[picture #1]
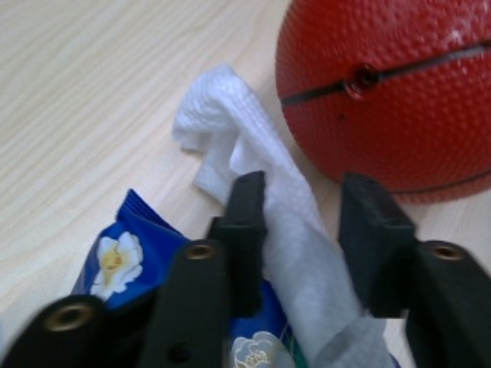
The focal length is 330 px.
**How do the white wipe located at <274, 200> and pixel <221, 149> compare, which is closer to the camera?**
The white wipe located at <274, 200> is closest.

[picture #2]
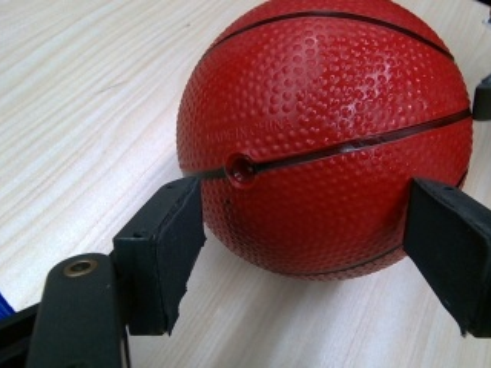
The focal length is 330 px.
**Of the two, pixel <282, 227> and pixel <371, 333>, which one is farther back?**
Pixel <371, 333> is the farther one.

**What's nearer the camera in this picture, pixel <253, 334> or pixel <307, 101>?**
It's pixel <307, 101>.

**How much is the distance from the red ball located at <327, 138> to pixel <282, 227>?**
roughly 2.9 cm

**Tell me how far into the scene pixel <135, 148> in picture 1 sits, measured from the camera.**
Pixel <135, 148> in picture 1 sits about 20.4 cm away.

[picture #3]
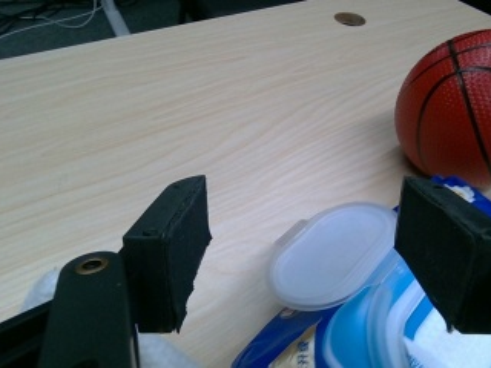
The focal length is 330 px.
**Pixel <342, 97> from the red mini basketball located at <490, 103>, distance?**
approx 16.9 cm

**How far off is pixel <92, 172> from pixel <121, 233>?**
~7.1 cm

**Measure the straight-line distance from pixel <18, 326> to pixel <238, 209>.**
They're about 20.9 cm apart.

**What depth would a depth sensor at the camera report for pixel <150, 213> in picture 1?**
Somewhere near 12.1 cm.

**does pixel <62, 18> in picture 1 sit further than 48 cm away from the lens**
no

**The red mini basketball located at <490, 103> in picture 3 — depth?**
Estimated at 22.0 cm.

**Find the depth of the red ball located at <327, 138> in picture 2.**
Close to 9.0 cm.

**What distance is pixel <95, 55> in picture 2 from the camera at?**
26.0 cm.

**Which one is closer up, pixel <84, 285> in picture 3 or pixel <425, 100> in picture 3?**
Pixel <84, 285> in picture 3 is the nearer one.

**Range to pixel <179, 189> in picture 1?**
It's roughly 19.1 cm from the lens.

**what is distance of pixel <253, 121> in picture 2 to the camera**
9.5 cm, roughly.

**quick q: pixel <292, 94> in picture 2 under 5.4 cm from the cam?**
no

